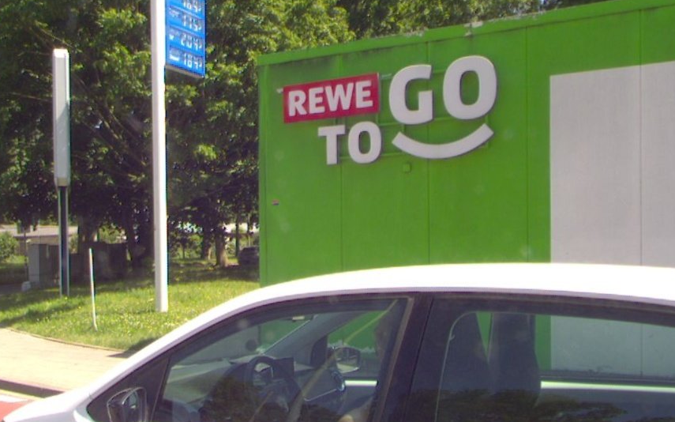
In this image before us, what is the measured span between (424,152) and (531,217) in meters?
1.38

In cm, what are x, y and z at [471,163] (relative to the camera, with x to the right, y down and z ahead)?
(149, -51, 921)

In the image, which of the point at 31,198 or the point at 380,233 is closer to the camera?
the point at 380,233

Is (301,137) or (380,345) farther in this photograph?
(301,137)

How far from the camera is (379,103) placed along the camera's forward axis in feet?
31.4

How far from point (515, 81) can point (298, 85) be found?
2.67 m

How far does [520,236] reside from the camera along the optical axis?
8967 millimetres

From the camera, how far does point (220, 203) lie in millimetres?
30476

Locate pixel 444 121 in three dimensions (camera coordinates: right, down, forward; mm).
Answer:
(1207, -990, 9321)

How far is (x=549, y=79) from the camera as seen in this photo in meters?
8.91

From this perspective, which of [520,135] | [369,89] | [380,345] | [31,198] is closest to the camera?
[380,345]

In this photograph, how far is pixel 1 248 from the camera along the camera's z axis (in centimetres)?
6513

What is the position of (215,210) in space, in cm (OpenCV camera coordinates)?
(-483, -2, 3040)

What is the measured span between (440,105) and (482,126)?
550 mm

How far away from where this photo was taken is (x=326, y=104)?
9.82 meters

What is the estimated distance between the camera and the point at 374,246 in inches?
380

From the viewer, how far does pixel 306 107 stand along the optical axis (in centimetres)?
994

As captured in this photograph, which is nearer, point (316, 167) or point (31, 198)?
point (316, 167)

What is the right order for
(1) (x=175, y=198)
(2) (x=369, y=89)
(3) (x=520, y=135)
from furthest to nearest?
1. (1) (x=175, y=198)
2. (2) (x=369, y=89)
3. (3) (x=520, y=135)

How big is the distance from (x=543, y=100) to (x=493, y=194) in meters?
1.09

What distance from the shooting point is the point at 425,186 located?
9.43m

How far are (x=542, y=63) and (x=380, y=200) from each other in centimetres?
230

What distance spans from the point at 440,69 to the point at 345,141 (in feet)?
4.49
